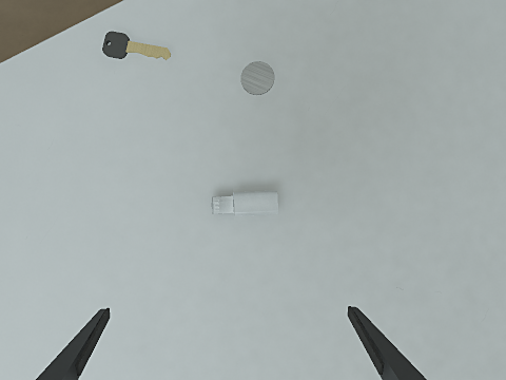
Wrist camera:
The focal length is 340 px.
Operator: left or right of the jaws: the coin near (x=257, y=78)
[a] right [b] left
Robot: [a] right
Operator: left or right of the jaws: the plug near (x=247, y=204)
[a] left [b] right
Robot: [b] right
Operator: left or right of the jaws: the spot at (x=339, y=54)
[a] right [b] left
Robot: [a] right
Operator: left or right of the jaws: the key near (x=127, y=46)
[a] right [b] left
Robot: [b] left
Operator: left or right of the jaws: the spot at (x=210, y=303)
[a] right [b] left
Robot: [b] left
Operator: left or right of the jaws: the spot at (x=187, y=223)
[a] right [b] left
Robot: [b] left
